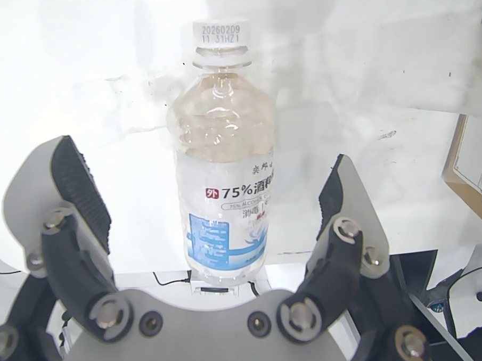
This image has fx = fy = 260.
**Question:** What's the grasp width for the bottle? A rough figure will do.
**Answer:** Somewhere near 0.05 m.

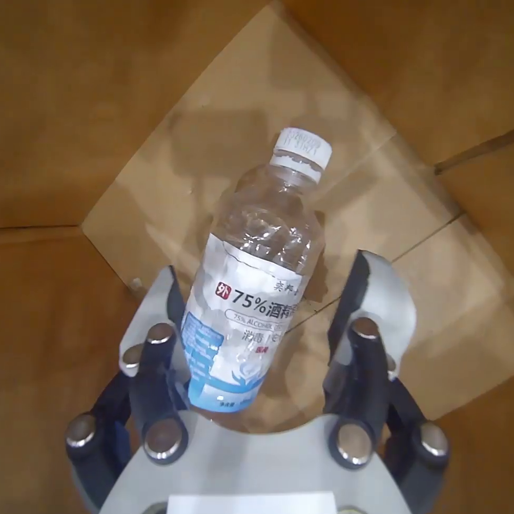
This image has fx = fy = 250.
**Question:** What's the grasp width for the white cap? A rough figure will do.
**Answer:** Somewhere near 0.02 m.

